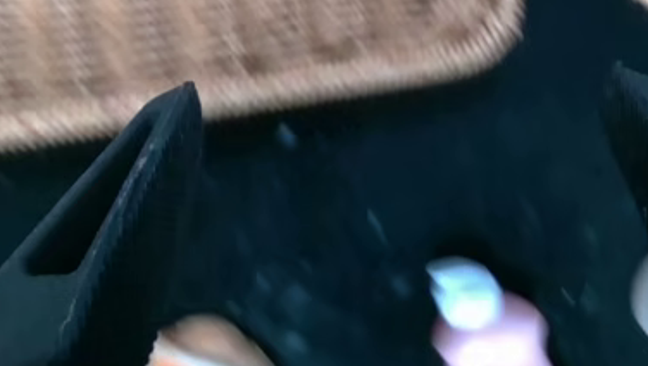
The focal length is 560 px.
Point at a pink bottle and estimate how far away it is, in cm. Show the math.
Position in the image: (492, 327)
Opposite edges: (442, 356), (543, 321)
Apparent size = √((543 - 442)² + (356 - 321)²) = 107 px
Physical size ≈ 4.9 cm
Distance from the camera = focal length × physical size / apparent size = 560 × 4.9 / 107 = 25.6 cm
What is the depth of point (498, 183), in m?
0.270
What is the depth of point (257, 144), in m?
0.246
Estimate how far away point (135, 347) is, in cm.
8.8
